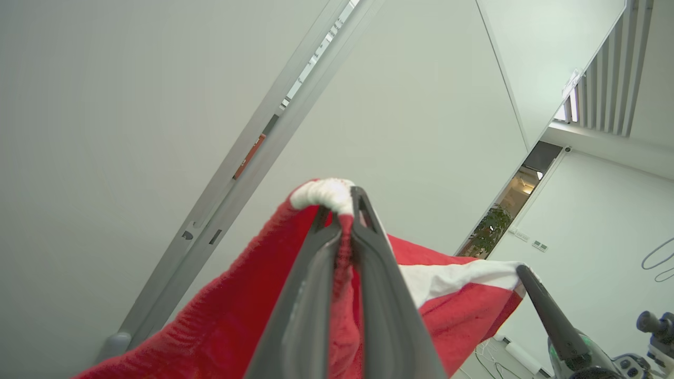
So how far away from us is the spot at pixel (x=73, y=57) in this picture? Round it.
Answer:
~30cm
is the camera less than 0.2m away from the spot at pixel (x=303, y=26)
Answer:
no
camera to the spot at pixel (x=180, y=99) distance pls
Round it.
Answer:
~37cm
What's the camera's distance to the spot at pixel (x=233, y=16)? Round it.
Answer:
~36cm
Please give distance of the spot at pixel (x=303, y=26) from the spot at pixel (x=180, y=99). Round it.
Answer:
~22cm
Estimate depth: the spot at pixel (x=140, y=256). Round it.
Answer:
~44cm
